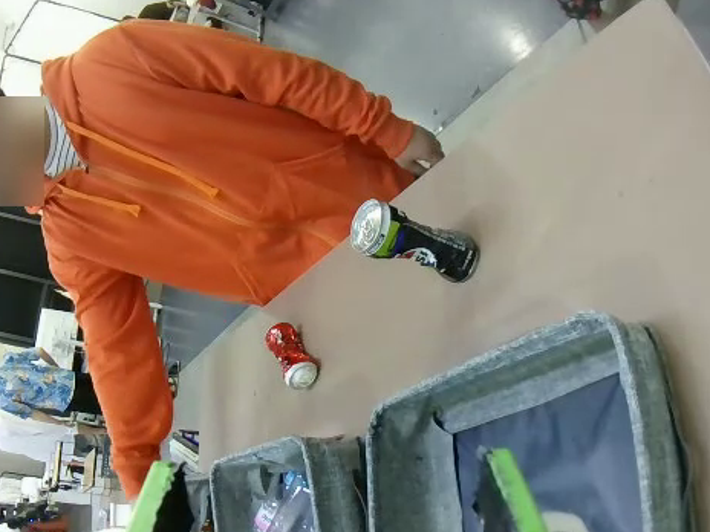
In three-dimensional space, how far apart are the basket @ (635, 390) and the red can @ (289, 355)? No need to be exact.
593 millimeters.
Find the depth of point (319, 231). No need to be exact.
945 millimeters.
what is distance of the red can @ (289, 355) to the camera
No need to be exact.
829 millimeters.
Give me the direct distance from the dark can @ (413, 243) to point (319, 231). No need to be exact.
416 millimeters.
